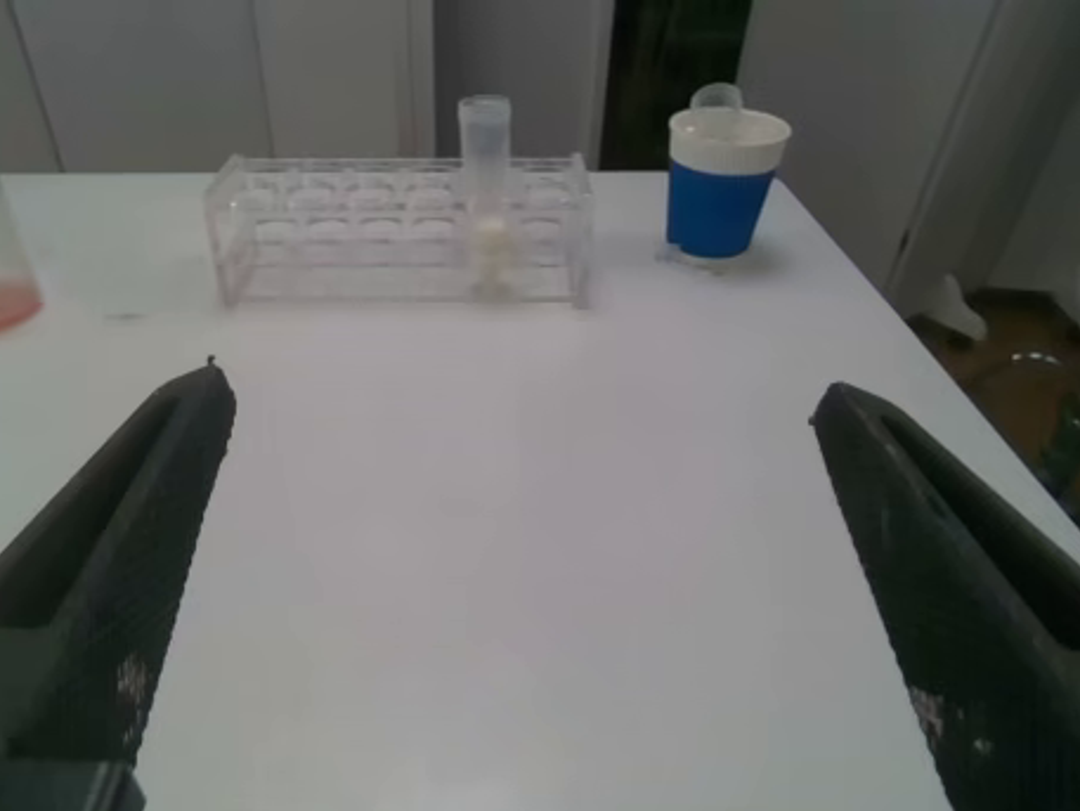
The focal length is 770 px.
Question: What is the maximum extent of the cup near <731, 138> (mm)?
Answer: Approximately 106 mm

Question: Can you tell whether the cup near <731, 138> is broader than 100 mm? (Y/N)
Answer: N

